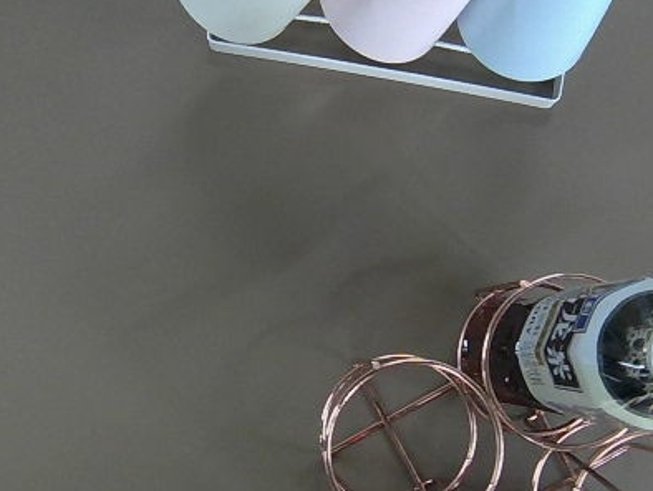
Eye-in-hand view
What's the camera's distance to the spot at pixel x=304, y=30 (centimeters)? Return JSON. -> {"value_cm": 49.8}
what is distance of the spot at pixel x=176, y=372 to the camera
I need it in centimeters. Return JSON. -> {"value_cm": 47.2}
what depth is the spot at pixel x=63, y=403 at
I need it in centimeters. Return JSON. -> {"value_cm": 46.6}
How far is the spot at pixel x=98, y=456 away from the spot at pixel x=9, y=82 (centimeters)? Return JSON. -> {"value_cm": 23.9}
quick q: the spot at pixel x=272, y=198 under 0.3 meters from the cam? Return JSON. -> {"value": false}
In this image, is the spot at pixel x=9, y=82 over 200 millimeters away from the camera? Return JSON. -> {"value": true}
